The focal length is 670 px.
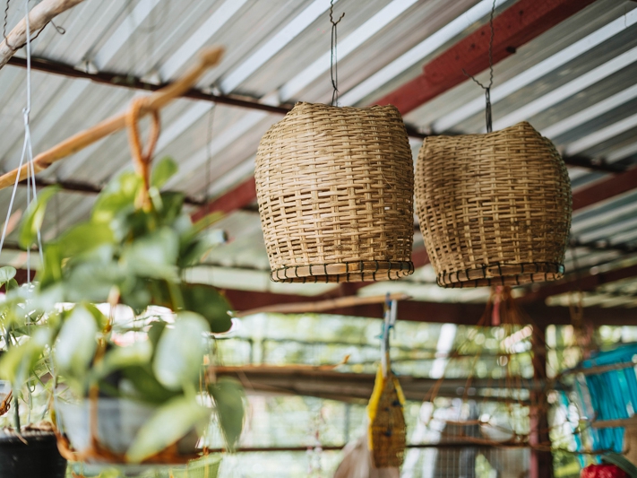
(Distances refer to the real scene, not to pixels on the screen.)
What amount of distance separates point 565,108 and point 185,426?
3175mm

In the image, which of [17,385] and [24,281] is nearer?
[17,385]

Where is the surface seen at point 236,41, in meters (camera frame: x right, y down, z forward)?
(-0.33, -0.78, 2.69)

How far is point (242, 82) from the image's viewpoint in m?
2.98

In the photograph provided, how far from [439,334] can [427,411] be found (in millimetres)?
3052

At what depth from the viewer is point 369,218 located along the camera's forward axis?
4.71 ft

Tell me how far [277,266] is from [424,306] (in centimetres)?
503

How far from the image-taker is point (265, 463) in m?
8.57

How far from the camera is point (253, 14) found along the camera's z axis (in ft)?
8.21

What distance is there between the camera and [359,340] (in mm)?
9387

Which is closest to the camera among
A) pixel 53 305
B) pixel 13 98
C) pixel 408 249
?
pixel 53 305

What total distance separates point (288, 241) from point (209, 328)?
27.1 inches

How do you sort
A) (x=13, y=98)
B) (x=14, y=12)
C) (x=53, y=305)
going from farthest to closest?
(x=13, y=98) → (x=14, y=12) → (x=53, y=305)

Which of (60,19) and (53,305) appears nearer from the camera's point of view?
(53,305)

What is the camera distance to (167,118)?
10.7 ft

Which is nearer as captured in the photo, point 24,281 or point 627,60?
point 627,60

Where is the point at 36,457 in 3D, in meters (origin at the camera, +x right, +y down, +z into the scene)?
(-0.43, 0.33, 1.03)

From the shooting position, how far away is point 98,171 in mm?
3861

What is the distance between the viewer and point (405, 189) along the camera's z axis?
150cm

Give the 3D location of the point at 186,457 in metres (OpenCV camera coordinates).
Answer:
(-0.14, 0.24, 0.74)

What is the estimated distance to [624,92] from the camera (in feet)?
10.7

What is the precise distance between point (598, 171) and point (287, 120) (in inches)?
126

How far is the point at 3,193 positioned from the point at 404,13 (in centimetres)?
268
